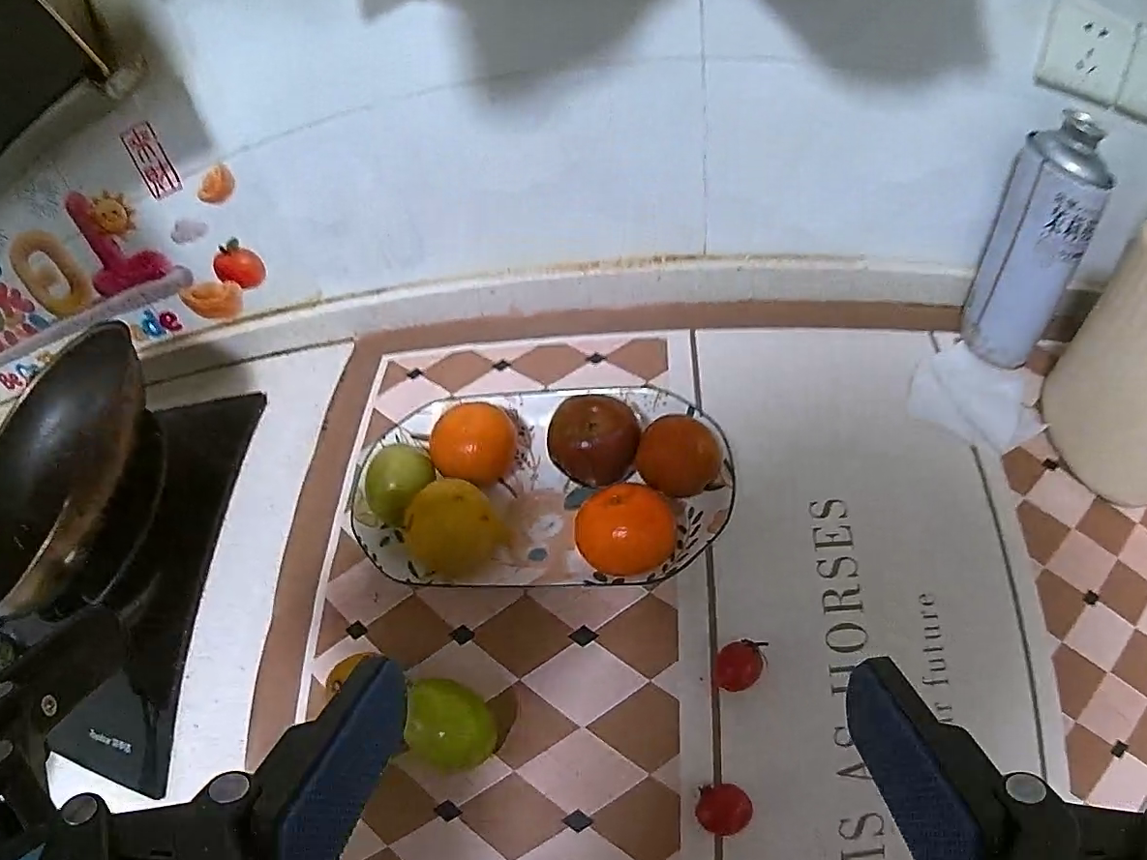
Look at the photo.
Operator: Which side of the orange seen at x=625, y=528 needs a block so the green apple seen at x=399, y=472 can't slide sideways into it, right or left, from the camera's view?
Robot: Left.
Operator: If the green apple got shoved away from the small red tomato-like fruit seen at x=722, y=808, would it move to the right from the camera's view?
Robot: No.
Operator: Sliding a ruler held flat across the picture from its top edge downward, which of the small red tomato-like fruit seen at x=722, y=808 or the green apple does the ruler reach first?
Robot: The green apple.
